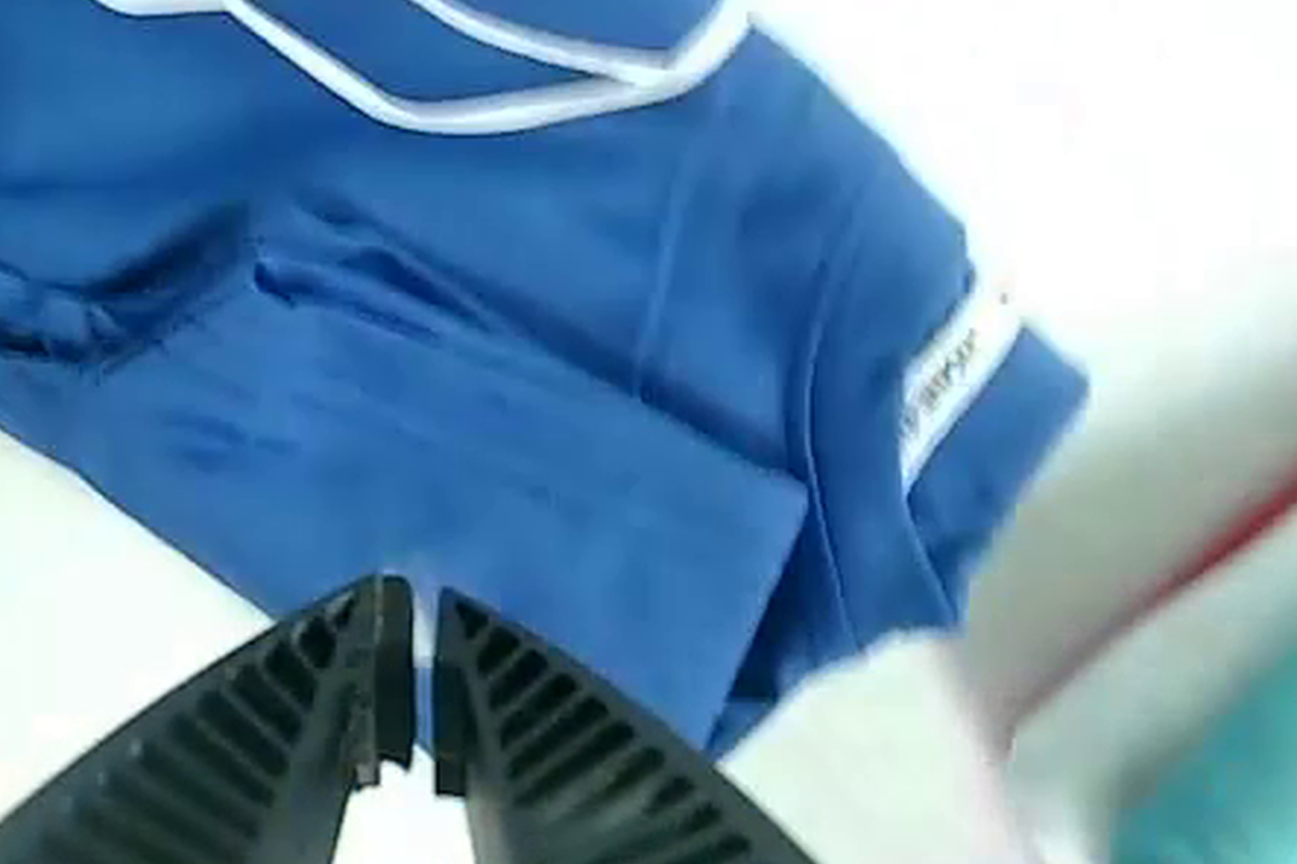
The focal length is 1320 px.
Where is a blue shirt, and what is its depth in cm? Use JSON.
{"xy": [215, 98], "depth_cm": 21.4}
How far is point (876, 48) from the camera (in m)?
0.226
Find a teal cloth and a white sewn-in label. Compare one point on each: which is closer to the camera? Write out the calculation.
Teal cloth: pixel (1257, 850), depth ≈ 17.5 cm
White sewn-in label: pixel (952, 373), depth ≈ 21.4 cm
Comparison: 17.5 < 21.4
Closer to the camera: teal cloth
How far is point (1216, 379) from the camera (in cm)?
24.3
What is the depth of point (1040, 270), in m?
0.236
